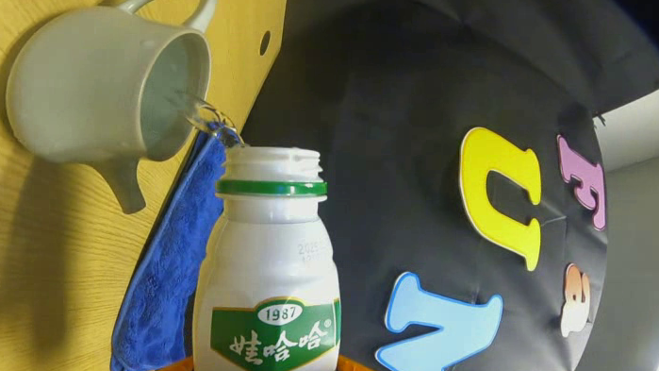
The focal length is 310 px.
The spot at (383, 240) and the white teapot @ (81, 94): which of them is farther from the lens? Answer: the spot at (383, 240)
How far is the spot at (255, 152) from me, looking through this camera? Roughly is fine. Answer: about 4 inches
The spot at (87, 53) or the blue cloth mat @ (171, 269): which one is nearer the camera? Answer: the spot at (87, 53)
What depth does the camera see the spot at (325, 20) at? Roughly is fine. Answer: about 23 inches
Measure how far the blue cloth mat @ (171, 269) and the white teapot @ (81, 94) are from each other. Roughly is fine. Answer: about 10 inches
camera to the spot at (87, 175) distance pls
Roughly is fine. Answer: about 6 inches
